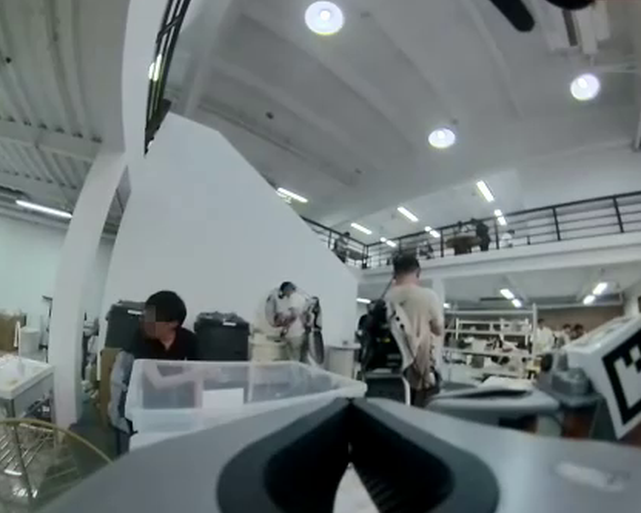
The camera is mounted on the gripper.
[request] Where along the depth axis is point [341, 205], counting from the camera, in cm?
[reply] Approximately 879.9 centimeters.
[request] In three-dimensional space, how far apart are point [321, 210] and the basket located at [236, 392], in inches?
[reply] About 345.6 inches.
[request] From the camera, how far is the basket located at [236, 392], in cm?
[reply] Estimated at 75.2 centimeters.
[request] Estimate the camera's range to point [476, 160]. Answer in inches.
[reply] 218.7 inches.
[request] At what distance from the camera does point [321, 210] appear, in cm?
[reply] I'd say 920.8 centimeters.
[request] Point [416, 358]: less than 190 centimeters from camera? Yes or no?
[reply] Yes
